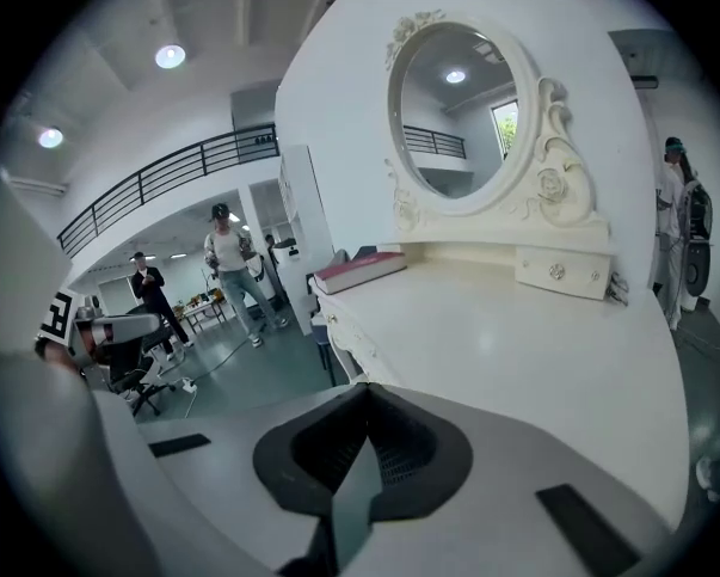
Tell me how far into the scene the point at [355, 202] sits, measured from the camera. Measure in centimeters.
About 115.0 cm.
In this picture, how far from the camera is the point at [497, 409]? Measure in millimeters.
About 140 mm.
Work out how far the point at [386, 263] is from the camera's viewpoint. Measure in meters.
About 0.546 m.
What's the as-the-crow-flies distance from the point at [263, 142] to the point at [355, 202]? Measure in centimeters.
About 376.1 cm.
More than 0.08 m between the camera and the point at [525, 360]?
Yes.
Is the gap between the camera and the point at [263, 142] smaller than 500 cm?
Yes.
